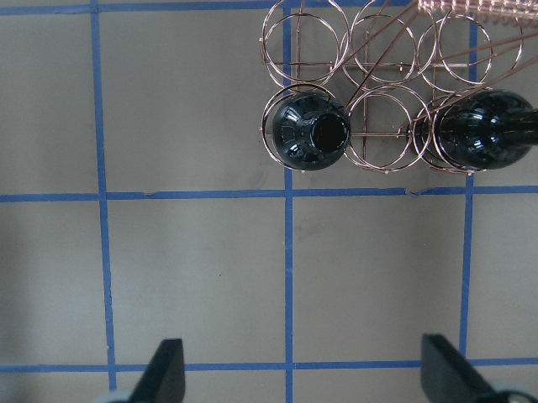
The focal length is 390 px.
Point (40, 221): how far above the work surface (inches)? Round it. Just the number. 0
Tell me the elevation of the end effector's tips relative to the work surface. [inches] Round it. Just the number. 14
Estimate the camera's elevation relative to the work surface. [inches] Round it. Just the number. 20
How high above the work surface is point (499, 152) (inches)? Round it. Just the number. 7
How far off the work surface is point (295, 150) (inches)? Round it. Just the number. 7
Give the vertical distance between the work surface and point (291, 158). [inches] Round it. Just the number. 6
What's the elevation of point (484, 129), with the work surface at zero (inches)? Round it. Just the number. 7
